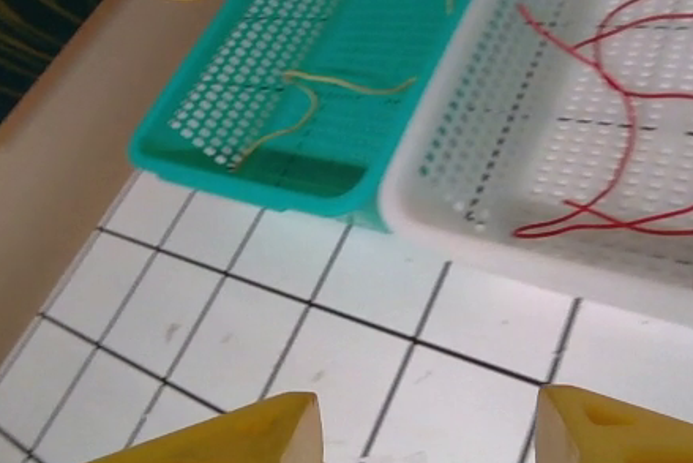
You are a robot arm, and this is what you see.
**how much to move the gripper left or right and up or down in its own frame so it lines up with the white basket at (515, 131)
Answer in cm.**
The gripper should go 7.3cm to the right and 9.3cm down.

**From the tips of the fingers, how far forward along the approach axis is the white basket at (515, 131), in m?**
Approximately 0.366m.

